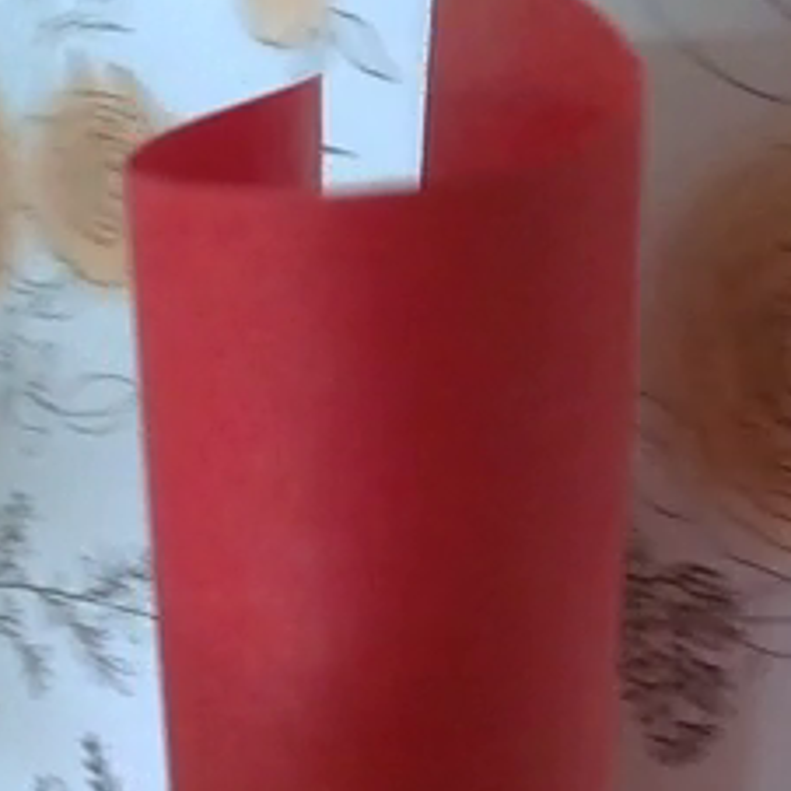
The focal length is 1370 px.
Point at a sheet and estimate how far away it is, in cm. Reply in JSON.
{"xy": [397, 771], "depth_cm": 4.6}
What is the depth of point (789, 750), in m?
0.138
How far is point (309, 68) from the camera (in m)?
0.157
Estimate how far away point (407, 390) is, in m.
0.043
